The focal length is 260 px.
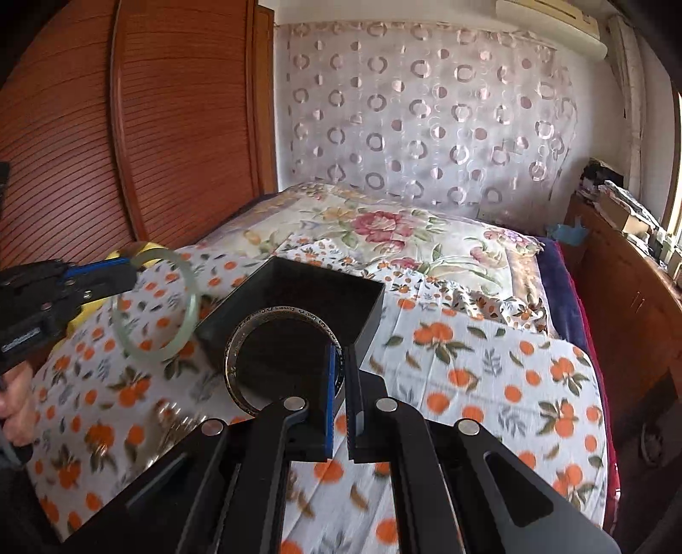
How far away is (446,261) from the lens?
0.880 m

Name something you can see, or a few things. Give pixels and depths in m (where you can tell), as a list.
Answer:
- metal bangle [281, 362]
- open black box [313, 287]: 0.276 m
- bed [490, 367]: 0.228 m

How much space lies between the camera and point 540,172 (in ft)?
4.429

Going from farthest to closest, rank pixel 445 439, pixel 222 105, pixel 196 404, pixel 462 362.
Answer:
1. pixel 222 105
2. pixel 462 362
3. pixel 196 404
4. pixel 445 439

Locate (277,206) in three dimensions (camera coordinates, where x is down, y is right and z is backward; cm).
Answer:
(-37.7, -28.7, -115.6)

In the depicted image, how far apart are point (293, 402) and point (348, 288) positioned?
7.28 inches

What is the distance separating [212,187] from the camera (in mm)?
1007

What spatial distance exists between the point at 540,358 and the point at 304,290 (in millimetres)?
283

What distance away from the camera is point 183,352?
240mm

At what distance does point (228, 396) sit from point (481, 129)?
203.1 cm

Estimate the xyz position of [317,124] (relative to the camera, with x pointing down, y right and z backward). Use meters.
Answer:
(-1.326, -0.177, -1.836)

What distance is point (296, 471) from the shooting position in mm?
156

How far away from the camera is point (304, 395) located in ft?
0.277

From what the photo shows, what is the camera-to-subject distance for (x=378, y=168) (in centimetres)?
190.0

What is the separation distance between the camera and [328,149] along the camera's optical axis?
1941mm

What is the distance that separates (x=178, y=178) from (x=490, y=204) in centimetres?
198.7

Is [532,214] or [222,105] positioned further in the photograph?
[532,214]

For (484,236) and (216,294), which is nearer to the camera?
(216,294)
